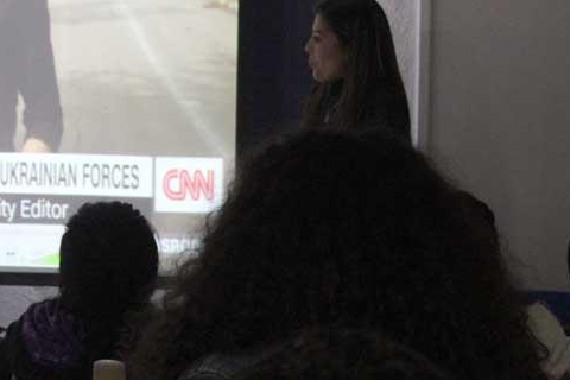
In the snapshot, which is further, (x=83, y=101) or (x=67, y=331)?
(x=83, y=101)

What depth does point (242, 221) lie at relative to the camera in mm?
1479

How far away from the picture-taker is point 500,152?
4374 mm

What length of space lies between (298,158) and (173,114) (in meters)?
2.92

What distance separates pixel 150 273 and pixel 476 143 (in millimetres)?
1737

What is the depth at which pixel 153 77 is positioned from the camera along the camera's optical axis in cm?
439

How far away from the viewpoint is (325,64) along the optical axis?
3.57 m

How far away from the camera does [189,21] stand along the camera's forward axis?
437 cm

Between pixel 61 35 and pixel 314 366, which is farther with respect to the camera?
pixel 61 35

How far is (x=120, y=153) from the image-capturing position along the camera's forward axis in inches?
172

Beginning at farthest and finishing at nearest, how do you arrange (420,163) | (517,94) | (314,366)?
(517,94)
(420,163)
(314,366)

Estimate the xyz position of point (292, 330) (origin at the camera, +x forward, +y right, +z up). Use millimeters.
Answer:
(1422, 7, -130)

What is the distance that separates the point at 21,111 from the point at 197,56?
1.75 feet

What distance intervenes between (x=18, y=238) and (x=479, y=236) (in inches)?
119

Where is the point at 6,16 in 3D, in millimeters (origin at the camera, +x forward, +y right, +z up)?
(4357, -807, 504)

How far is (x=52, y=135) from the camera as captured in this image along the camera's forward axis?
436 cm

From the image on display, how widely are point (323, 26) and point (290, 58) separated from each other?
0.85 metres

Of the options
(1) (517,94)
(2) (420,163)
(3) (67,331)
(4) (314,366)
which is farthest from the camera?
(1) (517,94)

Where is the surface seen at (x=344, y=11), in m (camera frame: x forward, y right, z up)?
(3.52, 0.14, 0.41)

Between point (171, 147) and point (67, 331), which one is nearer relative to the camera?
point (67, 331)

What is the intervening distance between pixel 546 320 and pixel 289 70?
2.19 meters

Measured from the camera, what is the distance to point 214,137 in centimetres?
436

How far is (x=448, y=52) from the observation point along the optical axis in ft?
14.3
